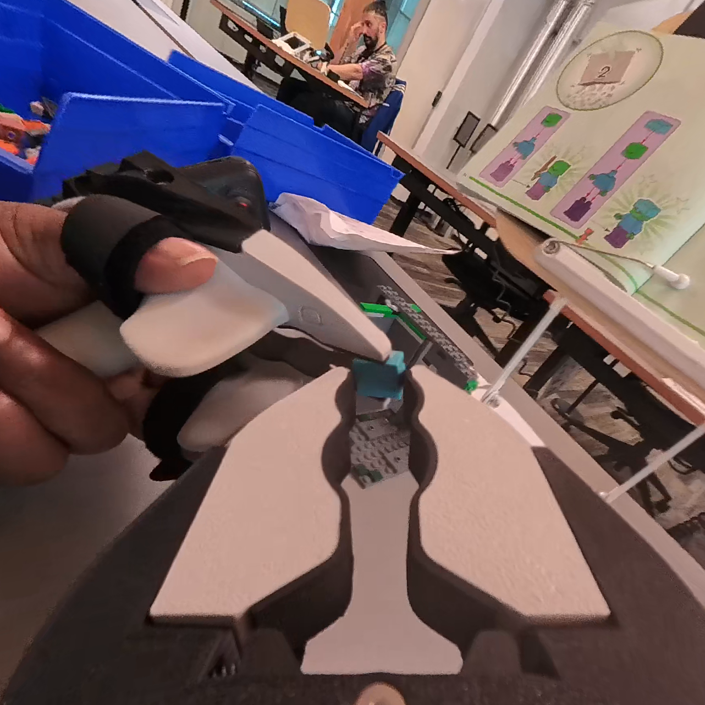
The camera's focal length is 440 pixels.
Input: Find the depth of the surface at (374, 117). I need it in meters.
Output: I'd say 3.806 meters.
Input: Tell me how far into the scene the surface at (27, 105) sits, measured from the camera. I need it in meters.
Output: Depth: 0.548 meters.
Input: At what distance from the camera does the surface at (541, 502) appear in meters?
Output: Estimated at 0.077 meters.
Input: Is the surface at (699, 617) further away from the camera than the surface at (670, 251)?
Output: no
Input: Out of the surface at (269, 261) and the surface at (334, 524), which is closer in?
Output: The nearer one is the surface at (334, 524).
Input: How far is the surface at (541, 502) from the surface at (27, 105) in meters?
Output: Just about 0.676 meters.
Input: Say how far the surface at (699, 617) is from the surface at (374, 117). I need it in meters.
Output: It comes to 4.197 meters.
